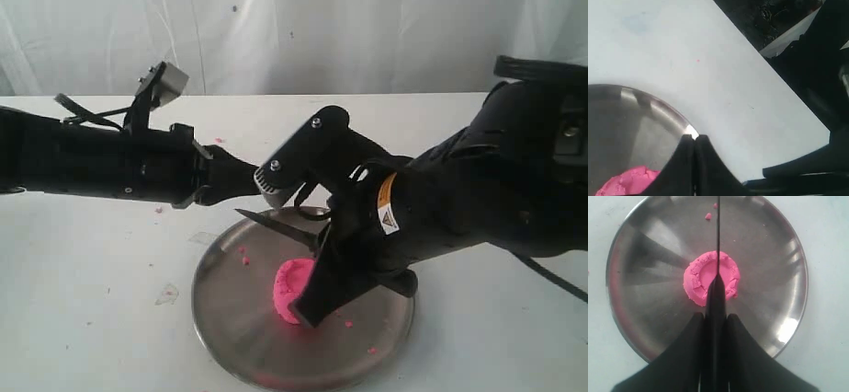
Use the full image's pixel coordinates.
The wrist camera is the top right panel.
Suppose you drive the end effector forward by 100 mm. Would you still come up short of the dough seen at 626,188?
no
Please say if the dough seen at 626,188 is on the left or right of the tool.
left
